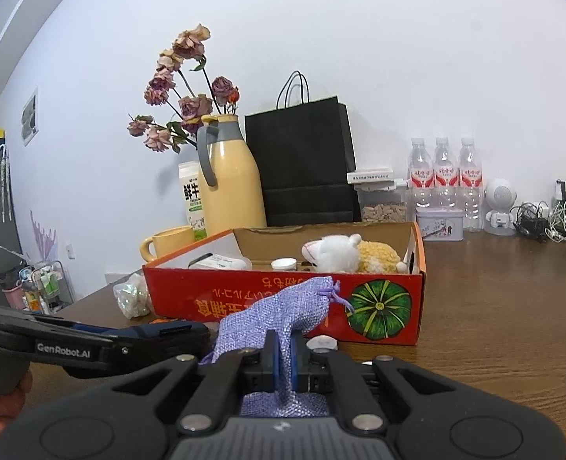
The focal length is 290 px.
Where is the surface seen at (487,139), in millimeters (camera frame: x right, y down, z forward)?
(507, -246, 577)

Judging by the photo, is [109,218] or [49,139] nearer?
[109,218]

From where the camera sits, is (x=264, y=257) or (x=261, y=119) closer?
(x=264, y=257)

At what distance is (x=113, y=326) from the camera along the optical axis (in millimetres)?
347

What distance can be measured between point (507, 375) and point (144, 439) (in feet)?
0.827

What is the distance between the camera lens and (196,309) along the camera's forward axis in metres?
0.321

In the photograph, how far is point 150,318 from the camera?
14.18 inches

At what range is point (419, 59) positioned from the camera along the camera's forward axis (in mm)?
596

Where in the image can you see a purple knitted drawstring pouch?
(283,310)

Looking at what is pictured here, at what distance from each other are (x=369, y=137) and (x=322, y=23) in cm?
36.5

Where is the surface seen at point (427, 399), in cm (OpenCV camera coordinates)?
(3.6, 4.0, 5.6)

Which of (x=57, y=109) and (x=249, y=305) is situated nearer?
(x=249, y=305)

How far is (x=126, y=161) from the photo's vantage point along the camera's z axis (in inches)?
41.50

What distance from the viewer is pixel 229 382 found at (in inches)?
2.78

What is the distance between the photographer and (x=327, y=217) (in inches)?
26.24

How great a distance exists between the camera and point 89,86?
106.4 cm

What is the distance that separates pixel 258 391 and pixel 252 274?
19.2 cm

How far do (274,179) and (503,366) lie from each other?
62.6 centimetres
